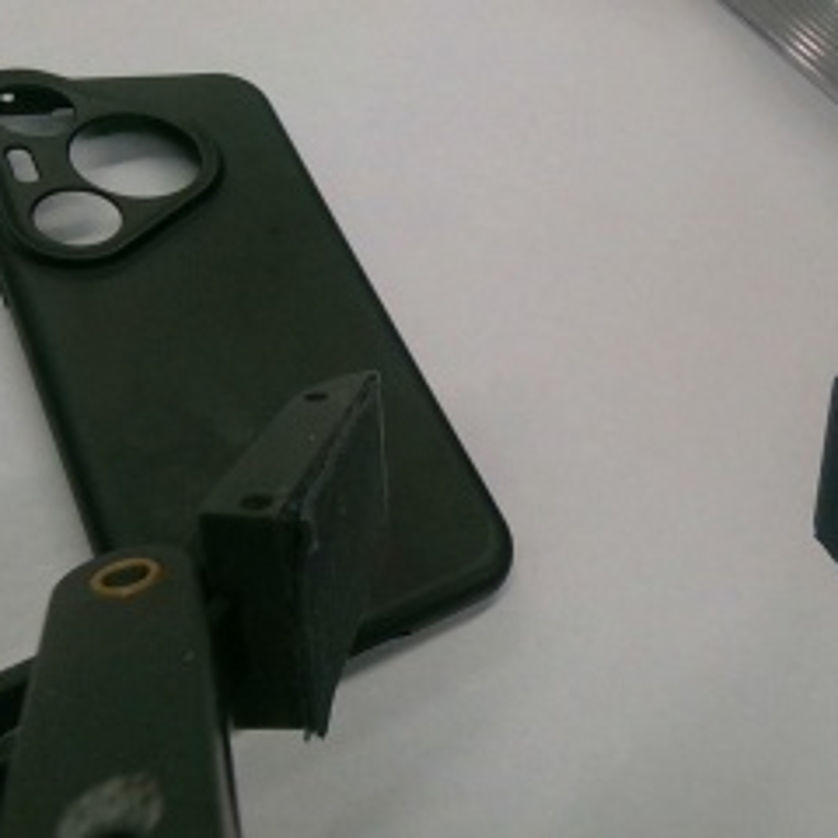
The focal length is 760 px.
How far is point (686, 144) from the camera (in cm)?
29.6
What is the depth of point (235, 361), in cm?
16.8
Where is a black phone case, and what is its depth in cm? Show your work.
Location: (190, 319)
Edges: (57, 435), (358, 265)
Span in the image = √((358 - 57)² + (435 - 265)²) = 346 px
Physical span ≈ 7.9 cm
Depth = focal length · physical span / span in the image = 760 · 7.9 / 346 = 17.4 cm
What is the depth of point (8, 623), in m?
0.136
